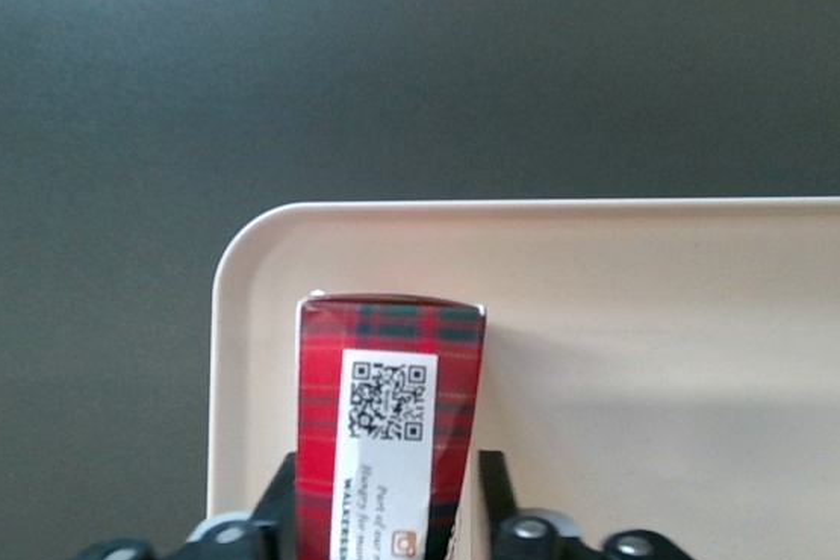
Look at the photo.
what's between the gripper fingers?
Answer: A red box with a white label is between the fingers, though I can't tell if it's firmly gripped.
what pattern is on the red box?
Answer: It has a tartan plaid pattern in red and dark green.
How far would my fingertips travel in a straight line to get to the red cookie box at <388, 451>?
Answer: 0.050 m
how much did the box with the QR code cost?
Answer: can't tell from the photo
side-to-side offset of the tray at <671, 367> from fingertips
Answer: 0.102 m to the right
